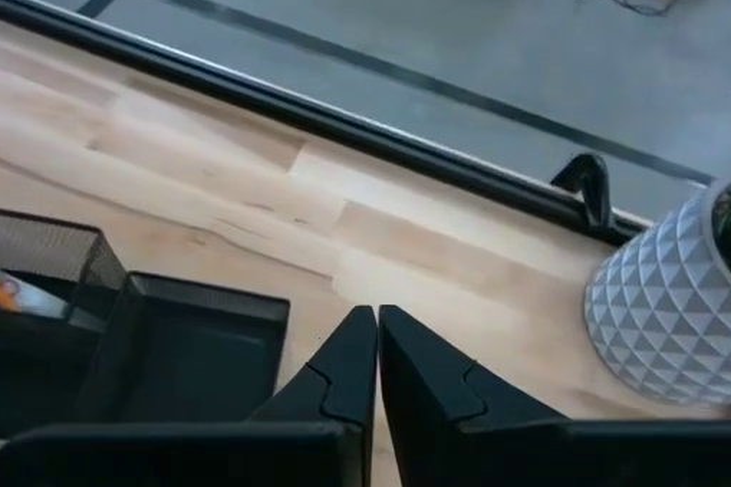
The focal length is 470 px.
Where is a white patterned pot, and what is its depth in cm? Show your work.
Position in the image: (695, 346)
Edges: (645, 232), (728, 403)
Apparent span = sqrt((728 - 645)^2 + (403 - 232)^2) = 190 px
True span: about 12.4 cm
Depth = focal length * true span / apparent span = 470 * 12.4 / 190 = 30.7 cm
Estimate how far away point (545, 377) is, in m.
0.351
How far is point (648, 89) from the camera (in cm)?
190.0
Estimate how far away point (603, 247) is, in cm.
41.4
